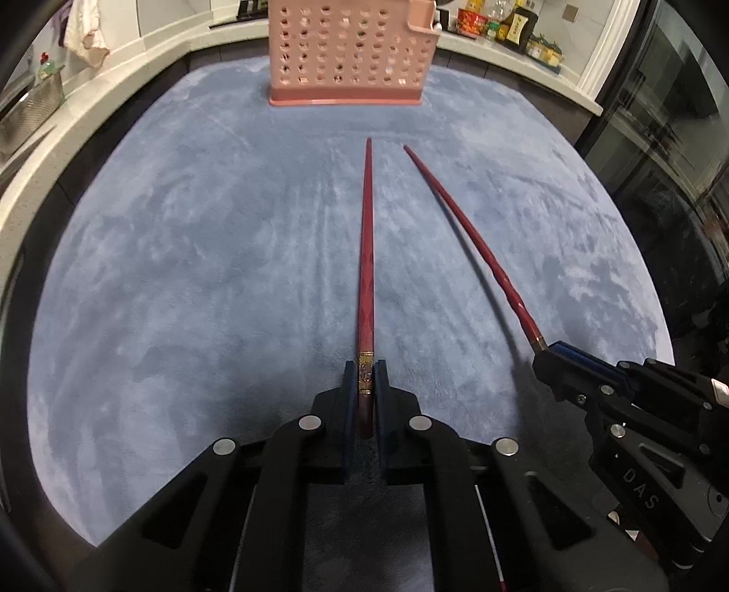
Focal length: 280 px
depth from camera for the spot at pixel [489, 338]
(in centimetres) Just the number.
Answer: 16.0
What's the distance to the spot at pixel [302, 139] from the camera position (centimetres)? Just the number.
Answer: 22.3
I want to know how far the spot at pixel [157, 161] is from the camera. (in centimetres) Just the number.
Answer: 19.7
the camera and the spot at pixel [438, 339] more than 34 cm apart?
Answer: no
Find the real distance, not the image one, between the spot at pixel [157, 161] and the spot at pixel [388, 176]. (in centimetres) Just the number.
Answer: 22.7
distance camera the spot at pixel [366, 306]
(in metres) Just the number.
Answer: 0.154
